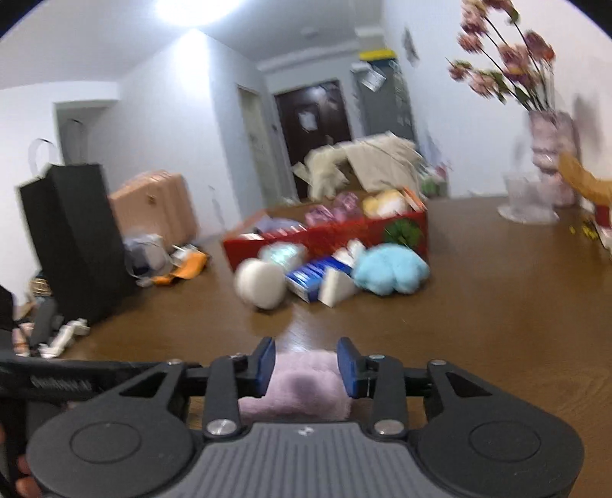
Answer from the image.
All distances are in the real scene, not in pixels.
From the spot at (443, 330), how far is the spot at (318, 308)?
149 millimeters
From the spot at (377, 36), how far is the spot at (284, 268)?
3869 millimeters
From the spot at (340, 83), how far is the spot at (260, 82)?
1321 millimeters
